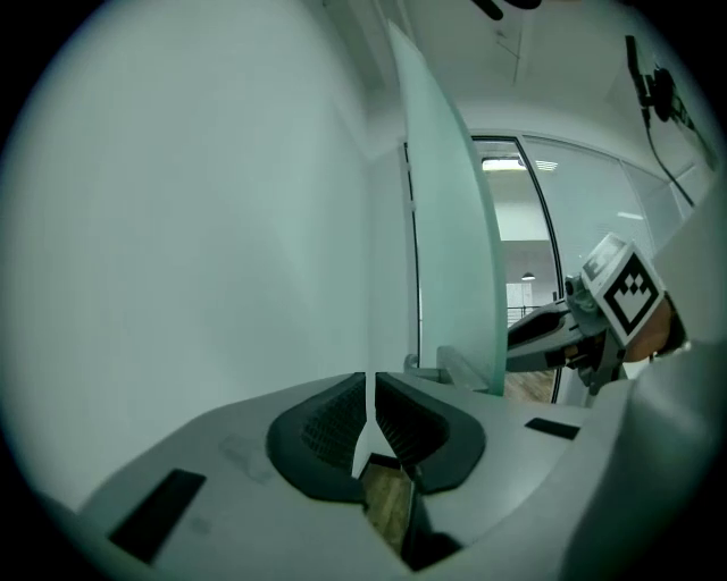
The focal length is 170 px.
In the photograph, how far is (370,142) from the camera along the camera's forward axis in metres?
1.142

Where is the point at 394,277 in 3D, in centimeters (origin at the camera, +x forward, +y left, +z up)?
(100.3, -17.1, 7.1)

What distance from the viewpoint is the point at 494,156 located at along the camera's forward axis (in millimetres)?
1611

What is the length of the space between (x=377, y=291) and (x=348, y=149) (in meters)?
0.840

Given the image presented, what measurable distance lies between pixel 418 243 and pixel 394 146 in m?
0.827

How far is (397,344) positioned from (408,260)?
0.496 m

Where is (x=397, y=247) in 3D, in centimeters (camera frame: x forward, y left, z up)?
(101.5, -18.9, 25.3)

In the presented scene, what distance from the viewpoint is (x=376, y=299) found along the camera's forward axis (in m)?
1.024

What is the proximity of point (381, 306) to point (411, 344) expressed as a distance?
280mm

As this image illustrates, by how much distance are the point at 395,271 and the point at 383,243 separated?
0.199 m

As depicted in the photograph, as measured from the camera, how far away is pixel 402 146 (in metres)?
1.063

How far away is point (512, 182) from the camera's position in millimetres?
2395

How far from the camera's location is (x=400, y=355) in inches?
36.95

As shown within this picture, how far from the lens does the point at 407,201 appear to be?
102.2cm

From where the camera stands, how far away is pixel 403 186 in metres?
1.037

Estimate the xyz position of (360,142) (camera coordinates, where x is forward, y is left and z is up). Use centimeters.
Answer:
(98.3, 3.6, 103.1)

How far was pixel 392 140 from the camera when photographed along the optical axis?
109.3cm
